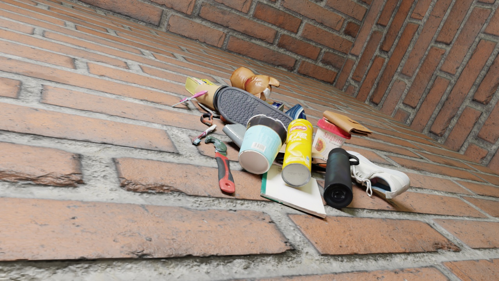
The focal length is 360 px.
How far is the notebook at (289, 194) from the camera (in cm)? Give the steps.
Edge pixels: (261, 180), (323, 202)
Physical size across the line of sight ≈ 15.8 cm
Apparent size = √((323 - 261)² + (202 - 180)²) = 66 px
Distance = focal length · physical size / apparent size = 360 · 15.8 / 66 = 86.2 cm
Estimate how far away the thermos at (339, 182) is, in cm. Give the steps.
Edge pixels: (344, 149), (333, 207)
Physical size across the line of sight ≈ 15.6 cm
Apparent size = √((344 - 333)² + (207 - 149)²) = 59 px
Distance = focal length · physical size / apparent size = 360 · 15.6 / 59 = 95.2 cm
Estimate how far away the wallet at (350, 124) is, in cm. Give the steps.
Edge pixels: (323, 111), (367, 135)
Physical size across the line of sight ≈ 15.8 cm
Apparent size = √((367 - 323)² + (135 - 111)²) = 50 px
Distance = focal length · physical size / apparent size = 360 · 15.8 / 50 = 113.8 cm
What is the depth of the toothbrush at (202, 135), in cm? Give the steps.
Edge pixels: (193, 144), (216, 125)
Physical size across the line of sight ≈ 8.2 cm
Apparent size = √((216 - 193)² + (144 - 125)²) = 30 px
Distance = focal length · physical size / apparent size = 360 · 8.2 / 30 = 98.4 cm
